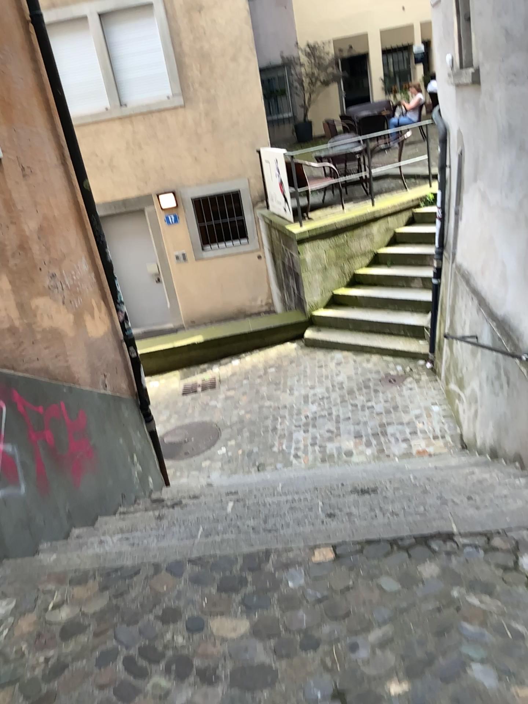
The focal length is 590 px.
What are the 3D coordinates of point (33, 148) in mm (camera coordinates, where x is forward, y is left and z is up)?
(3377, 1325, 1130)

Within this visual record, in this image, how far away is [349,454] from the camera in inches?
179

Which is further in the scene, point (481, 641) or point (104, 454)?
point (104, 454)

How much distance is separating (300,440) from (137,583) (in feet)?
9.30

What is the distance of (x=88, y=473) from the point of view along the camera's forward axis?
3.45 m

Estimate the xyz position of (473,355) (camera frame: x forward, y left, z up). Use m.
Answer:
(4.28, -1.54, -0.08)

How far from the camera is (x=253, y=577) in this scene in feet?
7.00

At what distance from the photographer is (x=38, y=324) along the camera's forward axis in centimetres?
317

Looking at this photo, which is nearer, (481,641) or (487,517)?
(481,641)

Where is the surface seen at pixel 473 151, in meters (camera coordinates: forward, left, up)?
(4.30, -1.55, 1.42)

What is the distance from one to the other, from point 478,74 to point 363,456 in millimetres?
2844

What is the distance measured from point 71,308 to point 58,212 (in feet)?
1.99

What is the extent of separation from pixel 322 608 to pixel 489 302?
2.98 meters

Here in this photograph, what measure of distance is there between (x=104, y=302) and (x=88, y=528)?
1.80 meters

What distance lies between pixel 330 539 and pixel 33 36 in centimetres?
325

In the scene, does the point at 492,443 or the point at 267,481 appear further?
the point at 492,443

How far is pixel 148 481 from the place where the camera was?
457cm

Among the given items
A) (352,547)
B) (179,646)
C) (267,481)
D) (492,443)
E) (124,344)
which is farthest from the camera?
(124,344)

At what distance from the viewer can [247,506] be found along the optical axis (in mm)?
3078

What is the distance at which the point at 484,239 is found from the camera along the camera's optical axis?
428 centimetres

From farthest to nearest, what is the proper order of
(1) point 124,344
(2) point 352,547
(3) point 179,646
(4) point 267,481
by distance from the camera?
(1) point 124,344, (4) point 267,481, (2) point 352,547, (3) point 179,646

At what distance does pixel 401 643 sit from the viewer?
1.76m

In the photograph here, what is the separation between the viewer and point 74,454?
3.31 metres
